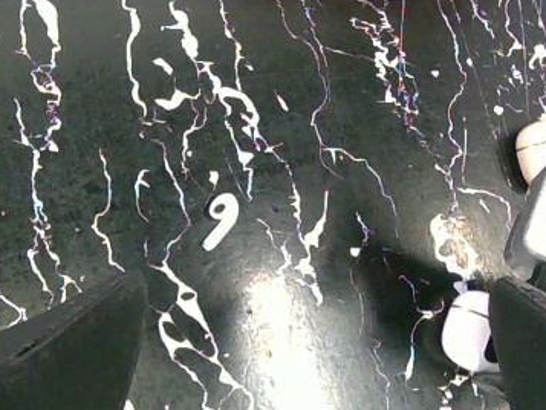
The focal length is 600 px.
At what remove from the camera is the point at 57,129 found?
32.1cm

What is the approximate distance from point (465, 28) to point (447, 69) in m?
0.033

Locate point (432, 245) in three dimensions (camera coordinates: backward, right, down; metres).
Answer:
(-0.353, 0.096, 0.024)

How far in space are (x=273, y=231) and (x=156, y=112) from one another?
0.091m

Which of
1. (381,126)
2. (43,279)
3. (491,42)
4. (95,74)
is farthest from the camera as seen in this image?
(491,42)

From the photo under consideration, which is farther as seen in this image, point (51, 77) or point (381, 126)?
point (381, 126)

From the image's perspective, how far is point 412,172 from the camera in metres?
0.357

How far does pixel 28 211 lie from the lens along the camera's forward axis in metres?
0.312

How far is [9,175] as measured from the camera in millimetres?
313

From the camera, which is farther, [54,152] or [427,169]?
[427,169]

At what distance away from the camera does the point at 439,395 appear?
34.0 centimetres

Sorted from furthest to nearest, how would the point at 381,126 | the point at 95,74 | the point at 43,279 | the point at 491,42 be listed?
the point at 491,42
the point at 381,126
the point at 95,74
the point at 43,279

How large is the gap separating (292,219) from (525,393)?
0.741 feet

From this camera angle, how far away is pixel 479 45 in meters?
0.380

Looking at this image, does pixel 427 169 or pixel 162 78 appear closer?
pixel 162 78

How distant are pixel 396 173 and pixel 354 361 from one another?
0.113 m

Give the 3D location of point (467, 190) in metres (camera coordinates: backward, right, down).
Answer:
(-0.363, 0.121, -0.009)

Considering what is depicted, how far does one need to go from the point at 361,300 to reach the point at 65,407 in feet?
0.819

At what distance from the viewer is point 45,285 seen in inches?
12.14

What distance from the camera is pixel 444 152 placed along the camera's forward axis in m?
0.364

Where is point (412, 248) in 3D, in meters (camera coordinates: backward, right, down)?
(-0.350, 0.083, 0.026)

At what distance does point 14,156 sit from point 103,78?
0.200 feet

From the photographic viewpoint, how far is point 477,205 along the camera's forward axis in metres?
0.363
